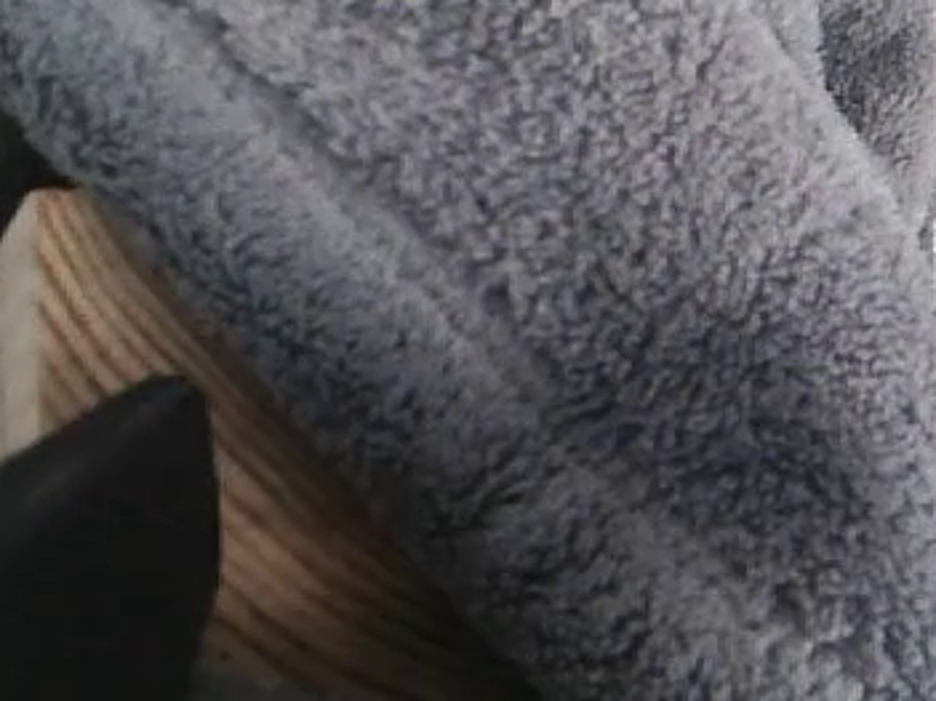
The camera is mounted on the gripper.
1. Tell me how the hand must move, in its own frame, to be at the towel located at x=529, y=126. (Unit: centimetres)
left: 1.2 centimetres, up: 2.9 centimetres and forward: 3.5 centimetres
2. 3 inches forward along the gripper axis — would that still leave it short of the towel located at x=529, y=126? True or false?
false
